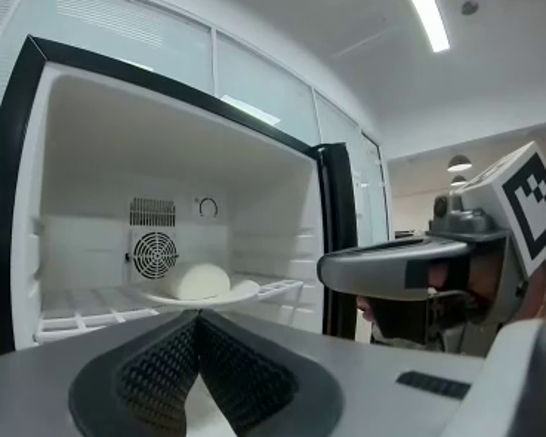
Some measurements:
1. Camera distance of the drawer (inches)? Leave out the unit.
can't see any drawer
2. At which pixel can you see a plate, and how far away, in inches?
x=237, y=291, 10.2 inches
3. How much more distant than the surface at x=354, y=252 is the surface at x=126, y=218 (inches)? Leave out the unit.
4.8
4. Looking at this photo, is the surface at x=28, y=91 or the surface at x=284, y=276 farther from where the picture was taken?
surface at x=284, y=276
